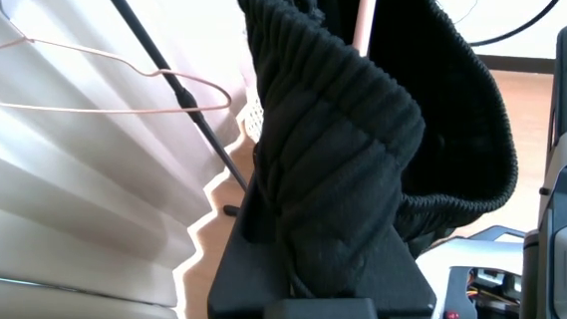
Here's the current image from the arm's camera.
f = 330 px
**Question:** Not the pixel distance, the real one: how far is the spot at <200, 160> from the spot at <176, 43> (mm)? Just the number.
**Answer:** 511

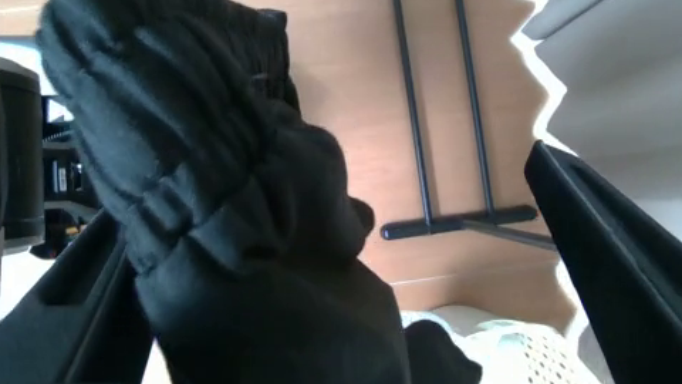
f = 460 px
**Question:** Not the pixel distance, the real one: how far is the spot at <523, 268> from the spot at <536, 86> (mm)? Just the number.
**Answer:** 502

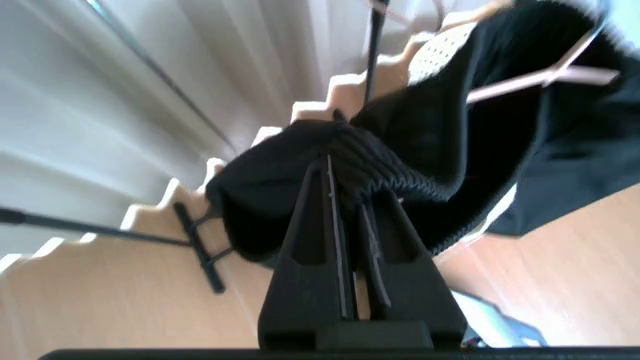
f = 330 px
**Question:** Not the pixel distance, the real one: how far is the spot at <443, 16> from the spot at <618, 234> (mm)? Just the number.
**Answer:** 1095

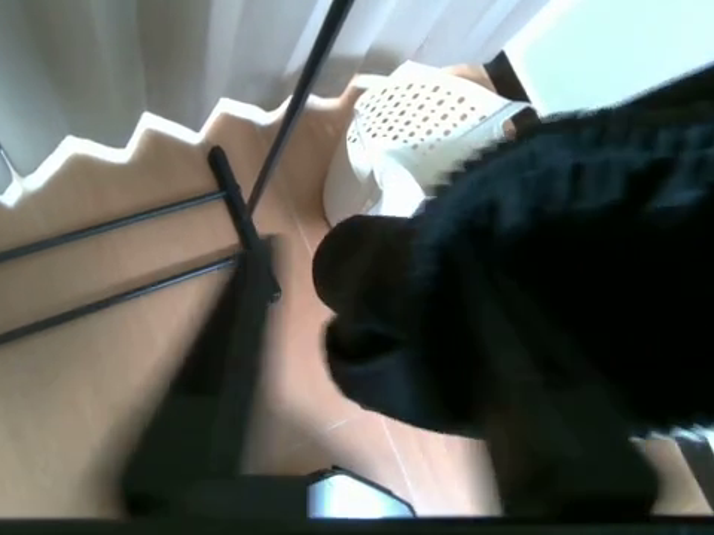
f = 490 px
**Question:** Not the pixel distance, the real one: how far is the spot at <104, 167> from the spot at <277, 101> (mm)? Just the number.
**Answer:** 477

